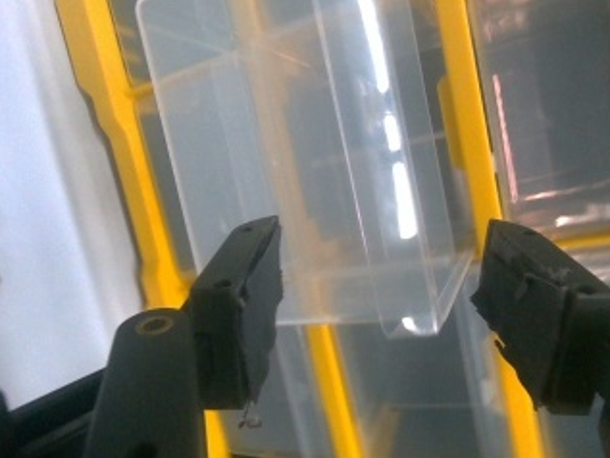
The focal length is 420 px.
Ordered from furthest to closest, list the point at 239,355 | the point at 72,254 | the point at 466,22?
the point at 72,254
the point at 466,22
the point at 239,355

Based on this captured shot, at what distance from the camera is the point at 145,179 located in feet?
0.840

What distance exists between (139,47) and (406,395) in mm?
245

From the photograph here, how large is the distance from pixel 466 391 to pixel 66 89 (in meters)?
0.273

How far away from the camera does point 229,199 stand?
0.224 metres

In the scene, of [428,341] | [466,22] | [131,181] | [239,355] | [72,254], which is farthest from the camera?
[131,181]

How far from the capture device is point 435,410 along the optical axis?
0.699 ft

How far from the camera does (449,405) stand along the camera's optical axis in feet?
0.684

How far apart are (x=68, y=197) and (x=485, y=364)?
23.3 cm

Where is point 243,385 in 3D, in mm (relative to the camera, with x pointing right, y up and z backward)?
(-11, -29, -77)

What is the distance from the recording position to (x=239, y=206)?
221 millimetres

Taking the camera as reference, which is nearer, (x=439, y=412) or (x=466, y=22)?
(x=466, y=22)

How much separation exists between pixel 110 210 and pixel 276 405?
152 millimetres

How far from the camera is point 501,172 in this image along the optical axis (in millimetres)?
179

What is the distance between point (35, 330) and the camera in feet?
0.705

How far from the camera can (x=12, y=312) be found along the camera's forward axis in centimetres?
20.7

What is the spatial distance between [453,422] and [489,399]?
0.099ft

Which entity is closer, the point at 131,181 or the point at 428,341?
the point at 428,341

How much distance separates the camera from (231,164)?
21.9cm

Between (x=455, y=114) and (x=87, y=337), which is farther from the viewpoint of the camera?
(x=87, y=337)

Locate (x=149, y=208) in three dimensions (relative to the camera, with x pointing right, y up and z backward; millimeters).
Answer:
(-92, 12, -257)

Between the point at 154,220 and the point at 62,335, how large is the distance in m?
0.077

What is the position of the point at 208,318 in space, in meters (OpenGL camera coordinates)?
(-0.017, -0.016, -0.075)
